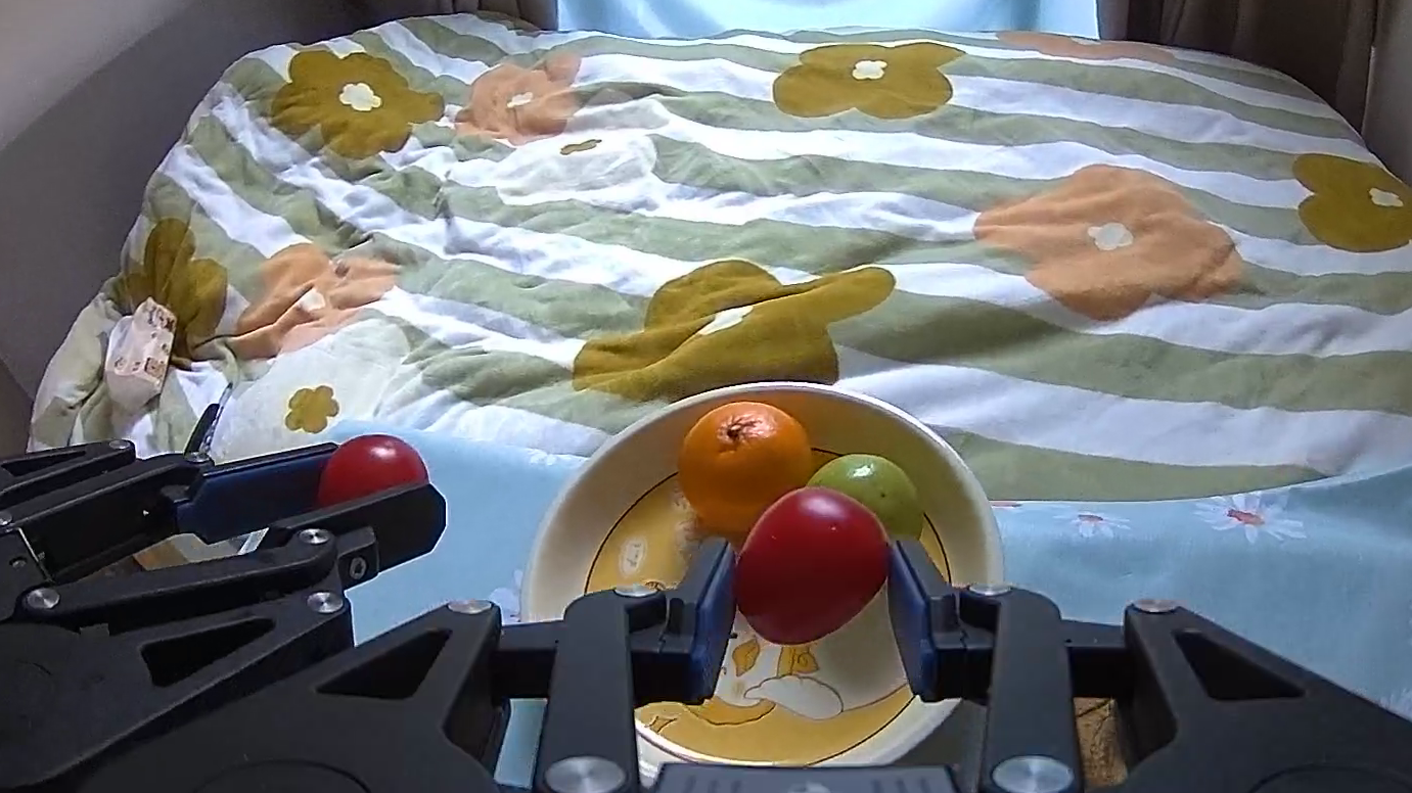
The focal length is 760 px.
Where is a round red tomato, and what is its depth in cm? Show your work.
Location: (810, 566)
Endpoints: (750, 622), (865, 508)
Size in the image = sqrt((865 - 750)**2 + (622 - 508)**2) = 162 px
Physical size ~ 3.1 cm
Depth = focal length * physical size / size in the image = 760 * 3.1 / 162 = 14.5 cm
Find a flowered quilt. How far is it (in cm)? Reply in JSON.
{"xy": [1134, 271], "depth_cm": 70.8}
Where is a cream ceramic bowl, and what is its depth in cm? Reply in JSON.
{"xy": [833, 700], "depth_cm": 28.4}
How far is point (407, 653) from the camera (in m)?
0.08
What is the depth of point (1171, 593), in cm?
30.2
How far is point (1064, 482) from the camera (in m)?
0.56
